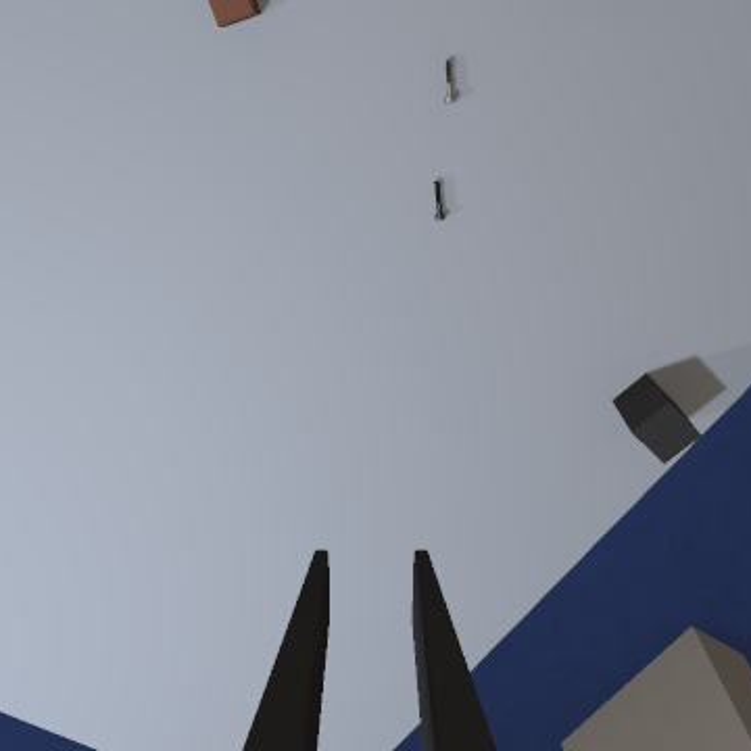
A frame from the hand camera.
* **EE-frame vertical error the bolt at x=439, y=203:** Up: 4.4 centimeters.
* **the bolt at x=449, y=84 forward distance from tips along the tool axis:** 26.5 centimeters.
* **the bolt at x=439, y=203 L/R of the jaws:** Right.
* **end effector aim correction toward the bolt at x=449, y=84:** Right: 3.7 centimeters, then up: 10.0 centimeters.
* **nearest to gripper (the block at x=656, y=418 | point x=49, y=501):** The block at x=656, y=418.
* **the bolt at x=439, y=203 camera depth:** 36.7 centimeters.
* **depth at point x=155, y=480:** 44.1 centimeters.
